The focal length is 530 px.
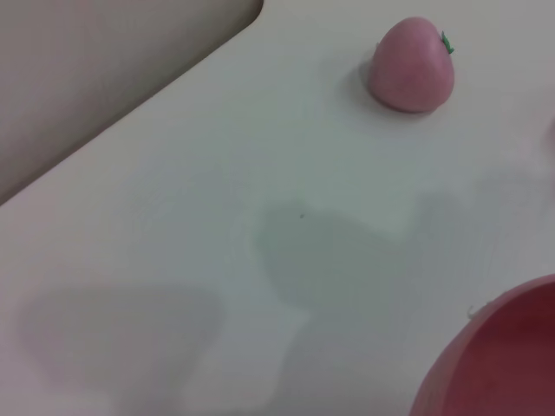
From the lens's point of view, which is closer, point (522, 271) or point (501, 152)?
point (522, 271)

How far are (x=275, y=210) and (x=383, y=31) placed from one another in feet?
0.65

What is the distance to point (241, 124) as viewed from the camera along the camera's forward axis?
1.228 feet

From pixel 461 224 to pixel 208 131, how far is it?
0.18m

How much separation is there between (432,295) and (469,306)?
2.2 cm

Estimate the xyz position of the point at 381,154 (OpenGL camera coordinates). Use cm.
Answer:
(7.7, 3.9, -37.1)

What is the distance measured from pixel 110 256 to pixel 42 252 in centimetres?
3.9

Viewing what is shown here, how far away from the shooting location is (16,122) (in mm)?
329

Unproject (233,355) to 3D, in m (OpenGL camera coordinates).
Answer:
(-0.021, -0.080, -0.291)

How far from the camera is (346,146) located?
0.37m

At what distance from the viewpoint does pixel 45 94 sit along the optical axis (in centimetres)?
33.4

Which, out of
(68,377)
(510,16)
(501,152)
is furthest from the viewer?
(510,16)

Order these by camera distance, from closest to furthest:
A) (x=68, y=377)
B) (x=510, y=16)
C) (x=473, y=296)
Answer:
1. (x=68, y=377)
2. (x=473, y=296)
3. (x=510, y=16)

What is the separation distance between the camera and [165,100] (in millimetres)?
379

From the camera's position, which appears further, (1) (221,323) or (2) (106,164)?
(2) (106,164)

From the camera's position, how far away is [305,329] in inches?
11.88

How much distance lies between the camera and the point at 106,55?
0.35 meters

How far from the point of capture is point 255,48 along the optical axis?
16.29 inches

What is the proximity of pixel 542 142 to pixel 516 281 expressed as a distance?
12.0cm

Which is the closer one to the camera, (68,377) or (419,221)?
(68,377)

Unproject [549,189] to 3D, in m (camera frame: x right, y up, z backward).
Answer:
(0.191, 0.014, -0.368)

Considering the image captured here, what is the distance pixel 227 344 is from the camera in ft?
0.96

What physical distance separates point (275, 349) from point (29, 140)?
207 mm
